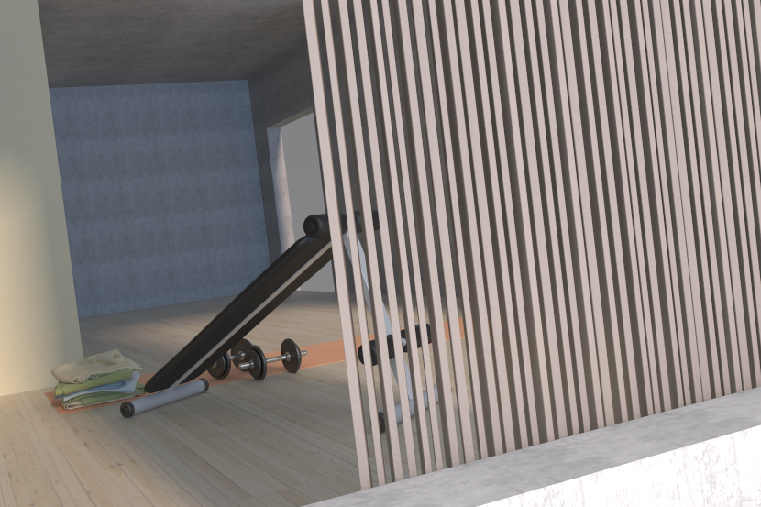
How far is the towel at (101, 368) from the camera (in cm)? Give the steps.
Edges: (54, 376), (131, 360)
Physical size ≈ 38.8 cm
Apparent size = √((131 - 54)² + (376 - 360)²) = 79 px
Focal length ≈ 810 px
Distance from the camera = focal length · physical size / apparent size = 810 · 38.8 / 79 = 397.8 cm
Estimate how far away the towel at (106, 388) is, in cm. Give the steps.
Edges: (62, 400), (139, 373)
Physical size ≈ 39.9 cm
Apparent size = √((139 - 62)² + (400 - 373)²) = 82 px
Distance from the camera = focal length · physical size / apparent size = 810 · 39.9 / 82 = 394.1 cm
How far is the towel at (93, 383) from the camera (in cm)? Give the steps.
Edges: (54, 389), (131, 375)
Physical size ≈ 38.4 cm
Apparent size = √((131 - 54)² + (389 - 375)²) = 78 px
Distance from the camera = focal length · physical size / apparent size = 810 · 38.4 / 78 = 398.8 cm
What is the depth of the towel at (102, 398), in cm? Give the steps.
Edges: (62, 404), (143, 391)
Physical size ≈ 40.9 cm
Apparent size = √((143 - 62)² + (404 - 391)²) = 82 px
Distance from the camera = focal length · physical size / apparent size = 810 · 40.9 / 82 = 404.0 cm
